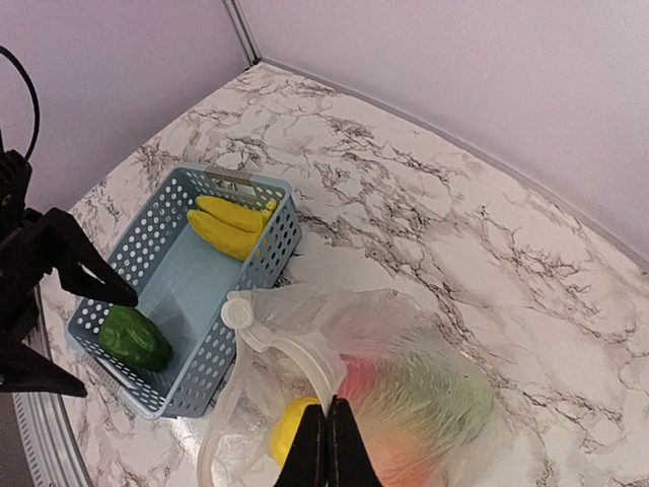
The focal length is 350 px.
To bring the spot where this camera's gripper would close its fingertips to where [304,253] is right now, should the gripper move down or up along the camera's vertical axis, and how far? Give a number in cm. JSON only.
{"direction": "up", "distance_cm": 3.6}

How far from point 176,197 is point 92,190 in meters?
0.355

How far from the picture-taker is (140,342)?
354mm

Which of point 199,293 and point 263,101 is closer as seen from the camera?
point 199,293

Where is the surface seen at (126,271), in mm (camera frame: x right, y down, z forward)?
(-265, 43, 438)

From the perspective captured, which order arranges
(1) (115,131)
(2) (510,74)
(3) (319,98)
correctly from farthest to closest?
(1) (115,131) → (3) (319,98) → (2) (510,74)

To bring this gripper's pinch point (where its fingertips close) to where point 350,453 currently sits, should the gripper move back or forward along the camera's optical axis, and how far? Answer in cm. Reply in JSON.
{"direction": "back", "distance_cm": 2.6}

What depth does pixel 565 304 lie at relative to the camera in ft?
1.038

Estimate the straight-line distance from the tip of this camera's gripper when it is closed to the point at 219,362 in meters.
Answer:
0.287

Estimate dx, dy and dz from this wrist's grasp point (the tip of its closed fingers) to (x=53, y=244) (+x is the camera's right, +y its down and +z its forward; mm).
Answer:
(-189, -49, 108)

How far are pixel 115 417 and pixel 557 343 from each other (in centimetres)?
54.0

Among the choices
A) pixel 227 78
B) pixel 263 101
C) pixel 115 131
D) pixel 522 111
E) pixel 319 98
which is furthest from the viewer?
pixel 227 78

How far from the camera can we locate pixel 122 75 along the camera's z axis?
64.8 cm

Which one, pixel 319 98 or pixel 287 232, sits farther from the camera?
pixel 319 98

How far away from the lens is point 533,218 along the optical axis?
1.256 feet

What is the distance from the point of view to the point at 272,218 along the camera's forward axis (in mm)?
371

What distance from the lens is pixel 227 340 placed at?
35.3 centimetres

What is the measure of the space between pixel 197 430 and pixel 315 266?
24.3 centimetres

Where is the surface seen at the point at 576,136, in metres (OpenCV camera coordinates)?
(0.309, -0.123, 0.322)

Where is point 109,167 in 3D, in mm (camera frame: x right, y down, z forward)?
(-511, -179, 747)

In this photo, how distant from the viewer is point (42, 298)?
529 millimetres

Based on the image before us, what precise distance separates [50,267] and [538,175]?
562 mm

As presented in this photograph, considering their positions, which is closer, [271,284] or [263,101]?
[271,284]

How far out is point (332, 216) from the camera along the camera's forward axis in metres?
0.461

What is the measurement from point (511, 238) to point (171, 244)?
18.47 inches

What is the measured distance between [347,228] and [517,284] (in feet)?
0.723

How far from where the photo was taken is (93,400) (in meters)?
0.389
